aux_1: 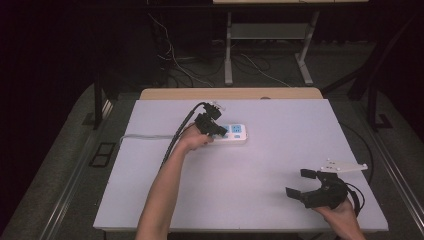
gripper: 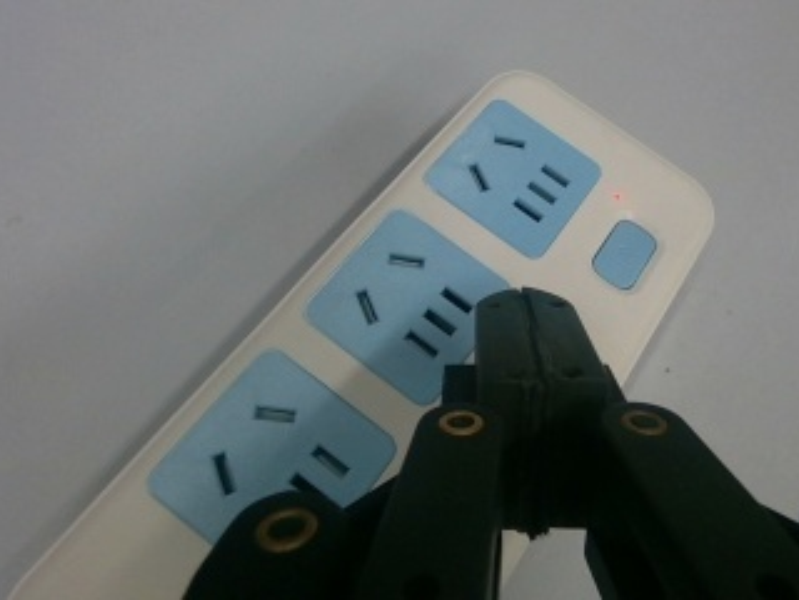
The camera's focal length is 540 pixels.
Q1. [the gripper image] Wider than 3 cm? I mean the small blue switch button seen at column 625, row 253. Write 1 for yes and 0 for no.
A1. 0

